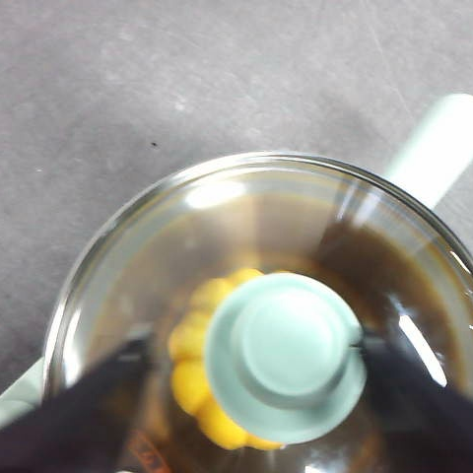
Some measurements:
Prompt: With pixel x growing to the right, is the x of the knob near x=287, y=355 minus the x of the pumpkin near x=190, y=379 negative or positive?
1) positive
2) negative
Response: 1) positive

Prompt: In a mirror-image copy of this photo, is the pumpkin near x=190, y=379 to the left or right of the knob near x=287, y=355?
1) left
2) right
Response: 2) right

